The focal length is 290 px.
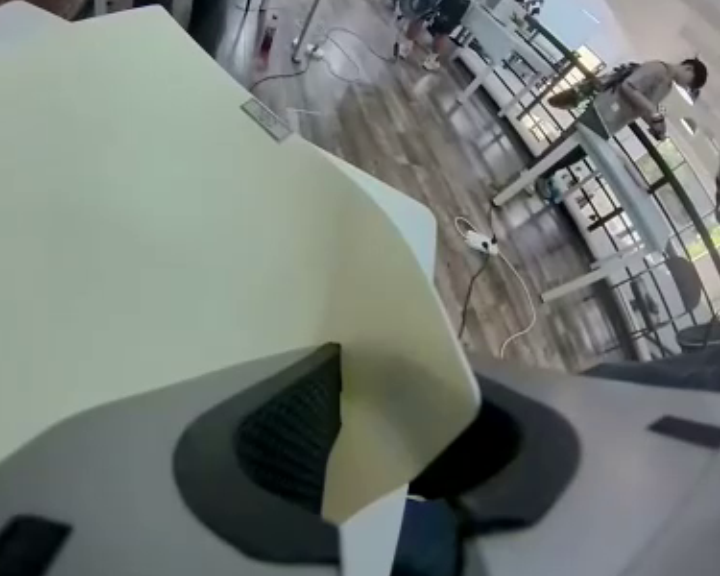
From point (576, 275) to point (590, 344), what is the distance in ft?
1.77

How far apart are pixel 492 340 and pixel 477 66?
2.98 metres

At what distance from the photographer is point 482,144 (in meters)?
2.03

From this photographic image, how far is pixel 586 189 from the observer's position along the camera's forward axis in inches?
85.69

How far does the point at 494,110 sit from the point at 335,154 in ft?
7.32

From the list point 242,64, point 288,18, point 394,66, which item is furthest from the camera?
point 394,66

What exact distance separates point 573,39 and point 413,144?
11.992ft

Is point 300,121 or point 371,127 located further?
point 371,127

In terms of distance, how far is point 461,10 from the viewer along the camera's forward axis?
6.015ft

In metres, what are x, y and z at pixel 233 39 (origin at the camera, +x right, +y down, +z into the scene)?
(-0.802, -1.463, 1.240)

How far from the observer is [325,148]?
4.278 feet

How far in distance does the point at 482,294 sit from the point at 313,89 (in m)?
1.50

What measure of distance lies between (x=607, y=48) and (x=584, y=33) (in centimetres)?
41.0

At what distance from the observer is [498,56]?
177.4cm

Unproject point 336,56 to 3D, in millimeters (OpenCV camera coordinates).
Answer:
(-173, -1651, 1637)

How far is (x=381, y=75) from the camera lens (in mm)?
1781

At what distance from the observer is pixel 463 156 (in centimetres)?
183.2

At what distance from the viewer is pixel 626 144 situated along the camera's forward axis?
1.55 m

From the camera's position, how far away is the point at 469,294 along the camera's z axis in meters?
1.40

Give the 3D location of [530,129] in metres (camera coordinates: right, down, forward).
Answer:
(1.775, -1.515, 2.372)

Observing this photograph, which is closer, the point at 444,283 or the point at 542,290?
the point at 444,283

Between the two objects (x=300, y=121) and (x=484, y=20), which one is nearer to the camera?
(x=300, y=121)

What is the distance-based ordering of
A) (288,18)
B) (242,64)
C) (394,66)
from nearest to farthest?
(242,64), (288,18), (394,66)
